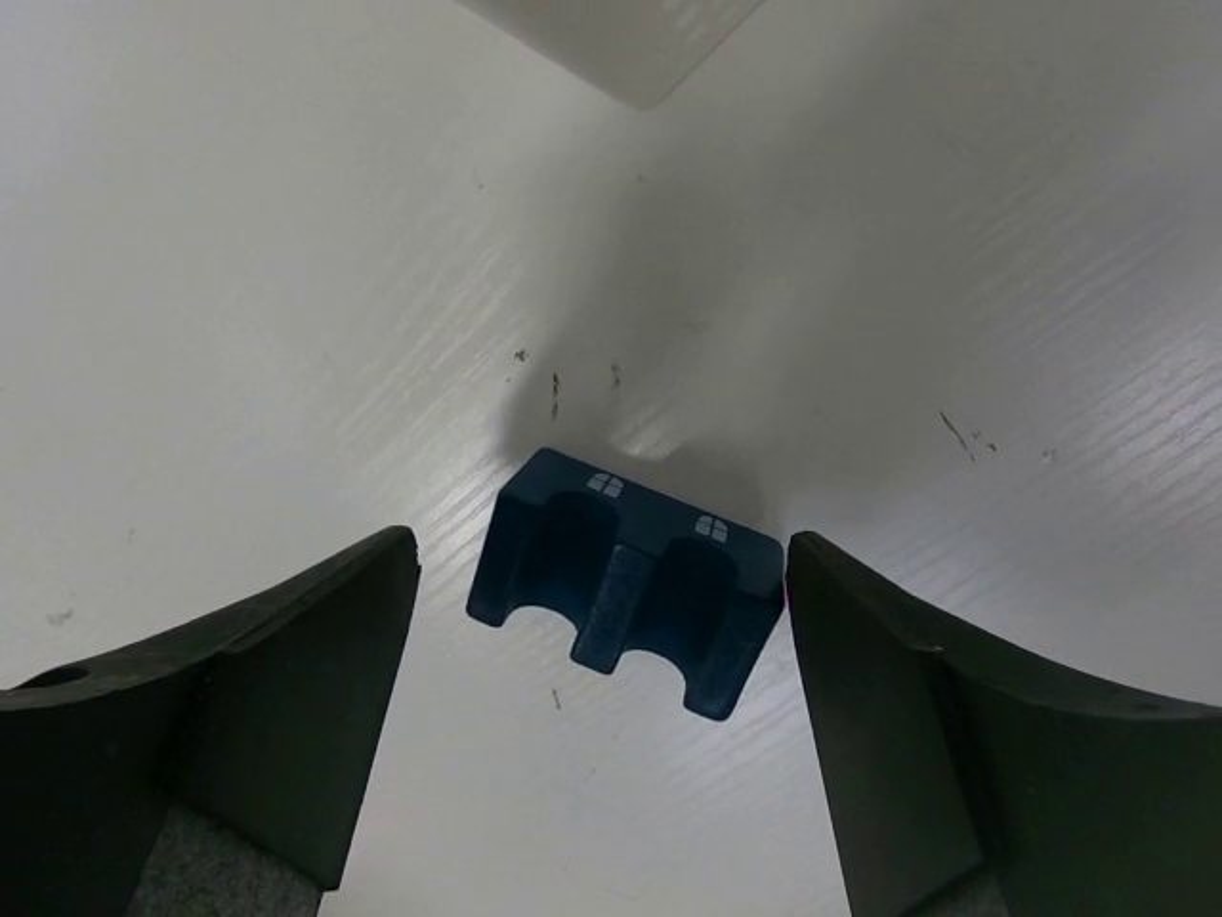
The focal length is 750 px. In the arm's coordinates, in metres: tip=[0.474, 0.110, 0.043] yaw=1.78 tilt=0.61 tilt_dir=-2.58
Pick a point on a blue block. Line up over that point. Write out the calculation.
Blue block: at (652, 574)
Where the gripper would land: (600, 545)
Error right in the picture ~ 0.012 m
Error up in the picture ~ -0.003 m
Picture right, in the arm's axes = (cos(yaw), sin(yaw)) = (cos(1.78), sin(1.78)) = (-0.208, 0.978)
Picture up, in the arm's axes = (-sin(yaw), cos(yaw)) = (-0.978, -0.208)
Move = error right * picture right + error up * picture up = 0.012 * (-0.208, 0.978) + (-0.003) * (-0.978, -0.208) = (0.000, 0.012) m
Goal = tip + move = (0.474, 0.110) + (0.000, 0.012) = (0.474, 0.122) m
Distance to move = sqrt(0.000**2 + 0.012**2) = 0.012 m
Lined up already (within 0.02 m)? 0.012 < 0.02, so yes
